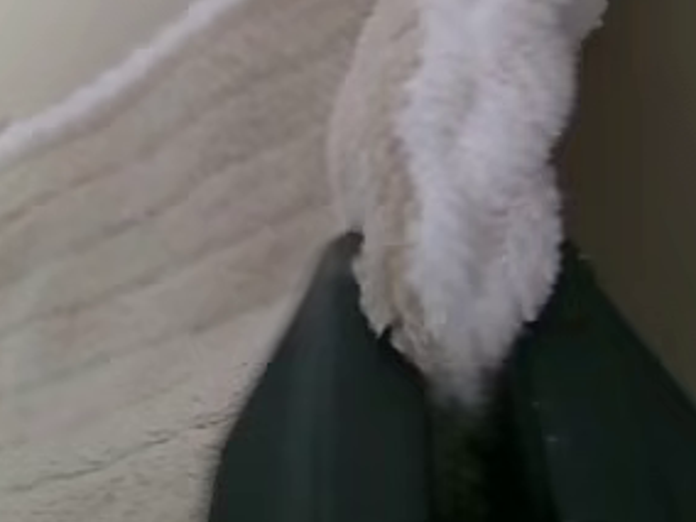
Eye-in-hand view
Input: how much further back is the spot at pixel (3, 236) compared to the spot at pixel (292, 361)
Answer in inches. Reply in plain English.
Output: Relative to the spot at pixel (292, 361), the spot at pixel (3, 236) is further back by 4.8 inches.
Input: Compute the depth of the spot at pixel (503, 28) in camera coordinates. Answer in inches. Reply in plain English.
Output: The camera's distance to the spot at pixel (503, 28) comes out to 3.1 inches.
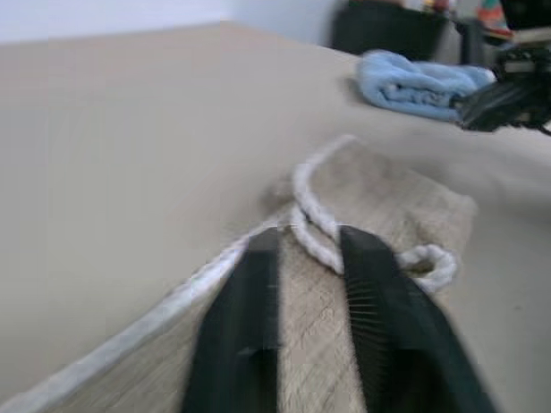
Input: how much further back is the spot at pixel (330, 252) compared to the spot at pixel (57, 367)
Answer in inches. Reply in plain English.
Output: Relative to the spot at pixel (57, 367), the spot at pixel (330, 252) is further back by 2.0 inches.
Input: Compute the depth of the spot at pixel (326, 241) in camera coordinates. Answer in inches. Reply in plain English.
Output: The camera's distance to the spot at pixel (326, 241) comes out to 8.1 inches.
